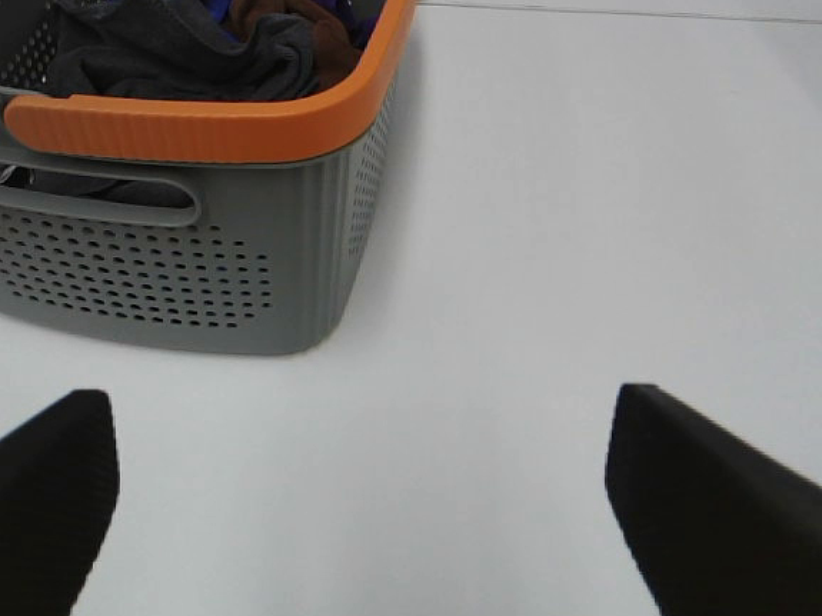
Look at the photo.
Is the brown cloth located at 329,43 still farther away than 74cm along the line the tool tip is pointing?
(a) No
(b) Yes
a
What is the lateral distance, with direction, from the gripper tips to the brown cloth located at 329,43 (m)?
Left by 0.017m
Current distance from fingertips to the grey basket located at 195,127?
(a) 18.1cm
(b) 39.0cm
a
